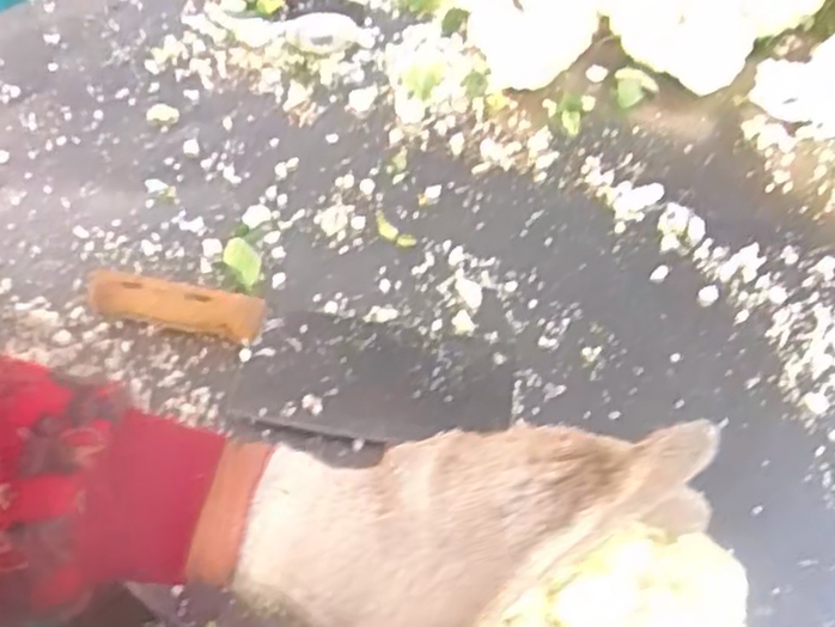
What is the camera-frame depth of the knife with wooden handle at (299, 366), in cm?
55.6
